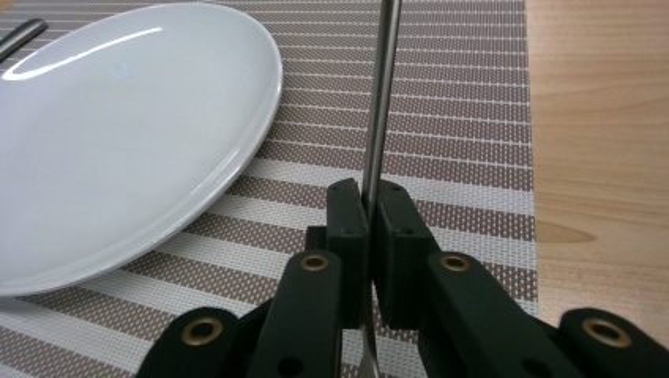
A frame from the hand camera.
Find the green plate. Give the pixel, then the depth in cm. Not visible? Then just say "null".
null

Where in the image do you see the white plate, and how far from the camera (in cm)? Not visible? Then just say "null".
(119, 134), 19.3 cm

